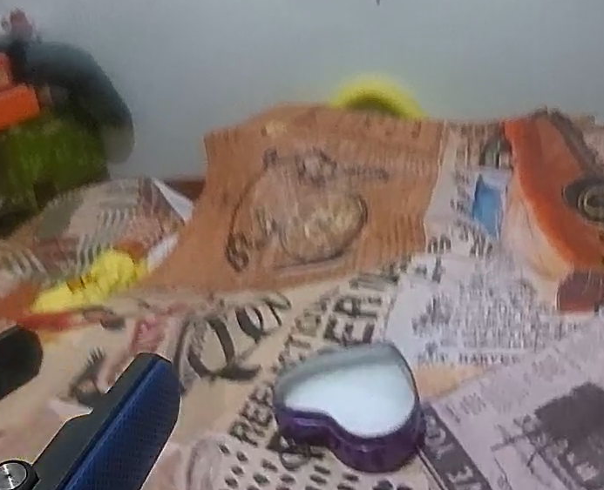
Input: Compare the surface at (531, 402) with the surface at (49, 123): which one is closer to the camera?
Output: the surface at (531, 402)
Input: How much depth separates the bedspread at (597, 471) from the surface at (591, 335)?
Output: 11.7 cm
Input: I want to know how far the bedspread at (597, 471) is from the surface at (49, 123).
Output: 179.7 cm
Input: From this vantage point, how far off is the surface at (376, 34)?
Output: 150.2 cm
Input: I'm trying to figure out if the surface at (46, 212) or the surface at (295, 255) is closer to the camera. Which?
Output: the surface at (295, 255)
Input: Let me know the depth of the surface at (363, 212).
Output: 75.5 cm
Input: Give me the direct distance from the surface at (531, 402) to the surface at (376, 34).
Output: 137.5 cm
